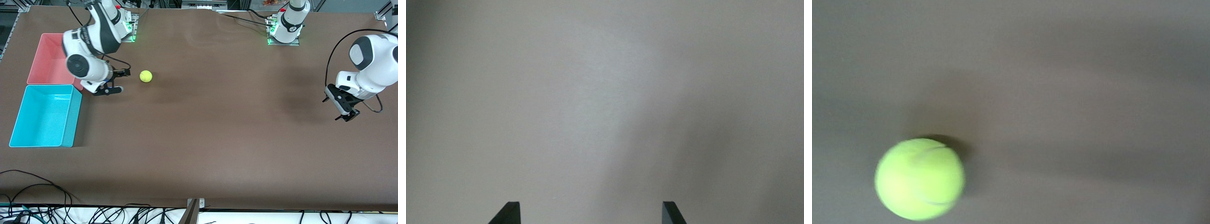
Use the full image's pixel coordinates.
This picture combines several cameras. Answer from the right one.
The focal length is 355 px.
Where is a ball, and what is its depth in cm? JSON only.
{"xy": [920, 178], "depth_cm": 26.8}
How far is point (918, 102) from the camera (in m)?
0.294
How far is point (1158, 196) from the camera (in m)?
0.350
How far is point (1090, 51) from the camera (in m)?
0.274
